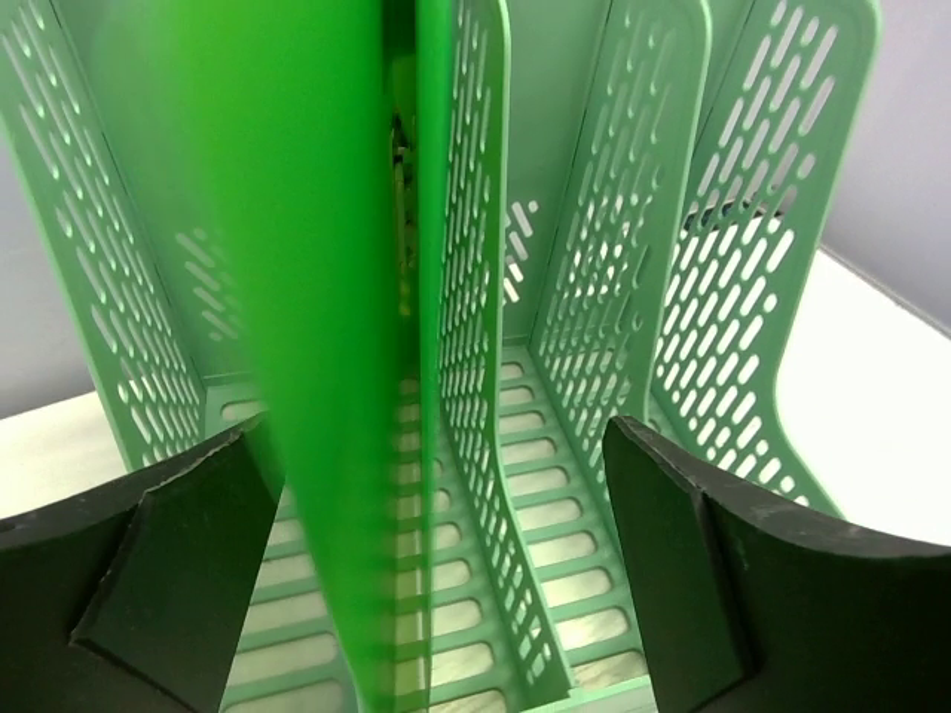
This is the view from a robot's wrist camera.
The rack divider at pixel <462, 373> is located 174 mm from the end effector's fingertips.
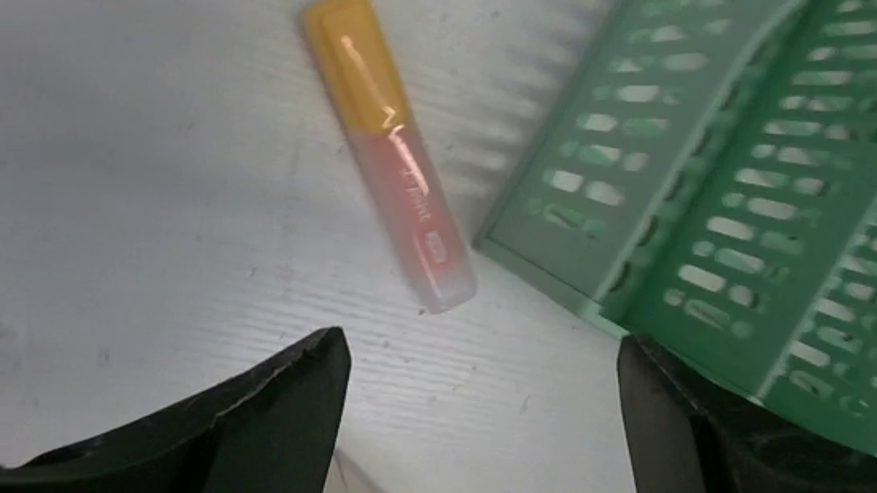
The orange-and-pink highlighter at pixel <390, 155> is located 99 mm from the end effector's fingertips.
